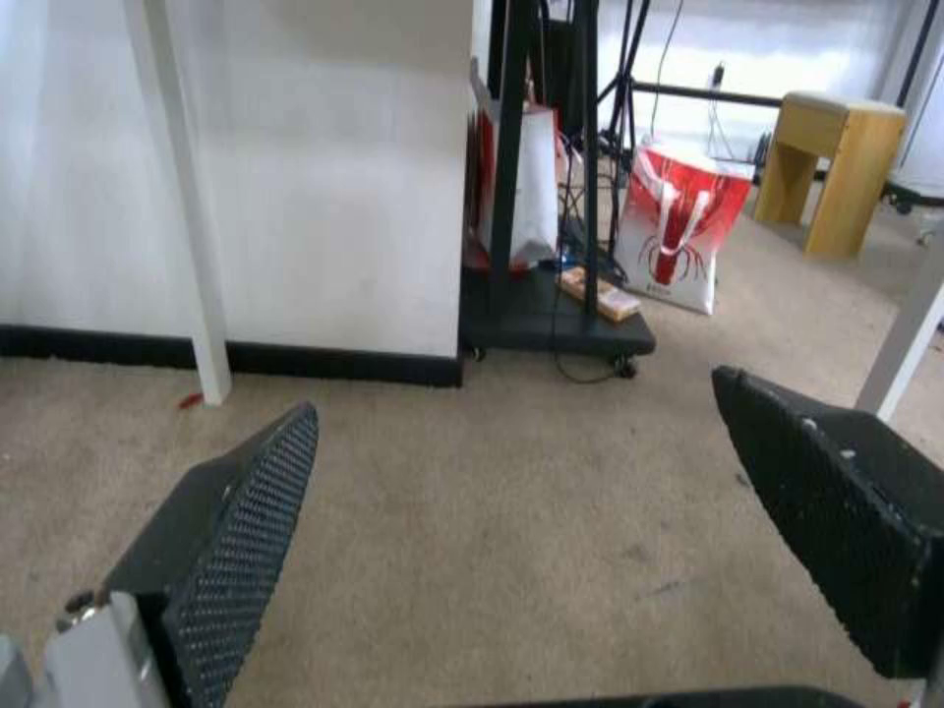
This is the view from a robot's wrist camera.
The bag near x=683, y=205 is approximately 0.26 m in width.
In this image, the depth of the bag near x=683, y=205 is roughly 1.22 m.
